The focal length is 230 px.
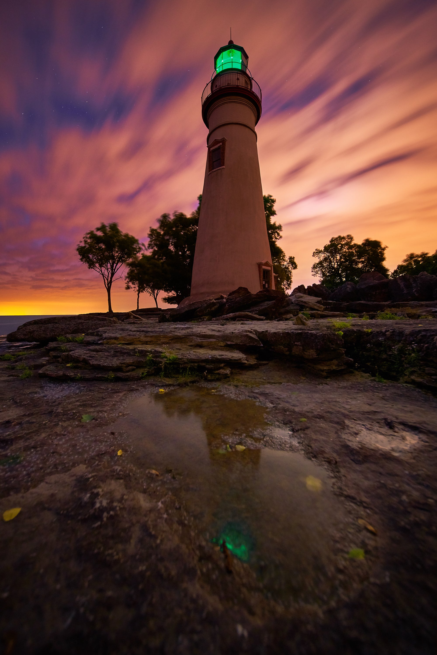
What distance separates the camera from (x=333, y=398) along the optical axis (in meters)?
3.37

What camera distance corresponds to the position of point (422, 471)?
1.87m

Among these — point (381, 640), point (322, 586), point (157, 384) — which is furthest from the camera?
point (157, 384)

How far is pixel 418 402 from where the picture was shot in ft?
10.2

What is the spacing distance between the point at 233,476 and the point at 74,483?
4.13 feet

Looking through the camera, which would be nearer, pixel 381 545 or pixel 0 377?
pixel 381 545

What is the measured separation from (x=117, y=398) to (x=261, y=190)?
1701cm

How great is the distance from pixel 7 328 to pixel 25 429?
69.5 metres

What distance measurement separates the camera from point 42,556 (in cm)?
124

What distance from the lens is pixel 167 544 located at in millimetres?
1364

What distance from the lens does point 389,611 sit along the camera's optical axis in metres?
1.05

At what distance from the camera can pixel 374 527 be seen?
4.76ft

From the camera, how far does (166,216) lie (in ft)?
73.2

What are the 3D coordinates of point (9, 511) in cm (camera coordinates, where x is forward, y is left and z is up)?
(154, 139, -122)

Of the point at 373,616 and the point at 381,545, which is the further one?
the point at 381,545

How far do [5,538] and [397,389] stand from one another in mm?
4485

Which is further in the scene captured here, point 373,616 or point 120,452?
point 120,452

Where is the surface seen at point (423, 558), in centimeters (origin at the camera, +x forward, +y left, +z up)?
(125, -111, -125)

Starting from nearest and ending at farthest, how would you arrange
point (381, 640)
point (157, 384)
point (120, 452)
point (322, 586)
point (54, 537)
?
1. point (381, 640)
2. point (322, 586)
3. point (54, 537)
4. point (120, 452)
5. point (157, 384)

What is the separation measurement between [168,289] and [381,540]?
23417mm

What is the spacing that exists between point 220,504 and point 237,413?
1.41 metres

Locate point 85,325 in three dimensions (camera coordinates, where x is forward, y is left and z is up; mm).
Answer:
(8344, 4779, 79)

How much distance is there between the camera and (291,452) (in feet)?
7.41
